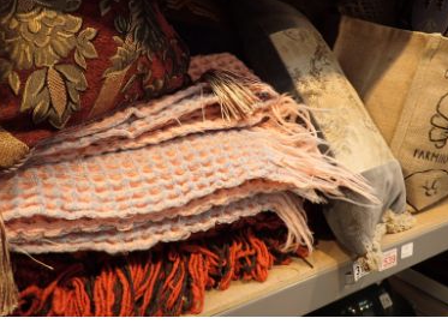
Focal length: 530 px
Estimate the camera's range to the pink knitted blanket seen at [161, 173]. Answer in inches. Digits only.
23.2
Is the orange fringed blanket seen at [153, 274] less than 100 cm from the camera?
yes
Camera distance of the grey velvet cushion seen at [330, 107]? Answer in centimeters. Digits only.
72.3
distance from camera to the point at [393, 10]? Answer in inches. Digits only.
36.0
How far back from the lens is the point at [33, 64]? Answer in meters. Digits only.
0.528
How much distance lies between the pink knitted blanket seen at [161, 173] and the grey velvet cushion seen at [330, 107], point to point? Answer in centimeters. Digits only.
26.3
